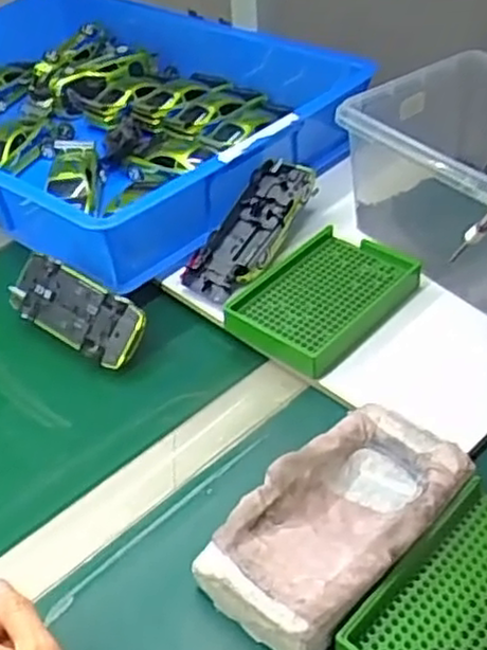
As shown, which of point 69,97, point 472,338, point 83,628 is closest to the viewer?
point 83,628

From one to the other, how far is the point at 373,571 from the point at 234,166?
0.349 metres

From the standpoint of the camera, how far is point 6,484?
1.712 ft

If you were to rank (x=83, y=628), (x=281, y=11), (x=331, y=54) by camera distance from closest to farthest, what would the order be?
1. (x=83, y=628)
2. (x=281, y=11)
3. (x=331, y=54)

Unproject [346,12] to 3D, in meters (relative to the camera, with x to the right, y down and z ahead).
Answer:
(0.095, -0.290, 0.714)

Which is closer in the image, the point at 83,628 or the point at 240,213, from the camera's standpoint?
the point at 83,628

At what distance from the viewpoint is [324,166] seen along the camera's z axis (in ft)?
2.433

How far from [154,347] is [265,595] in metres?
0.259

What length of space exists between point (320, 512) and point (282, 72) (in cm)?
54.0

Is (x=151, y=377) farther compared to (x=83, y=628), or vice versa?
(x=151, y=377)

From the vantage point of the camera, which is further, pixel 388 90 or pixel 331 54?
pixel 331 54

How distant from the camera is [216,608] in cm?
44.2

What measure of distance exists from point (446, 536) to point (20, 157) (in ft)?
1.858

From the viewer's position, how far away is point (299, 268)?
2.040 ft

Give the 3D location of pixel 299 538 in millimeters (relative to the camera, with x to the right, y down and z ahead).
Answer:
(32, 123, 452)

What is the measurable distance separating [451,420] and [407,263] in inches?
4.98

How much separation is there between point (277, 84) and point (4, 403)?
0.478m

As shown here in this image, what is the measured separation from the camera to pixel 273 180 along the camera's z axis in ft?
2.150

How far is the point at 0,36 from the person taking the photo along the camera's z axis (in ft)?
3.208

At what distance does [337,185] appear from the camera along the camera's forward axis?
73.0 cm

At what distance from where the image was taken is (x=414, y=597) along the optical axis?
43.0 cm

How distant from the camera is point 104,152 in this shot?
791 millimetres

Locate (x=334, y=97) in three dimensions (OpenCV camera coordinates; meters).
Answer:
(0.084, -0.211, 0.714)
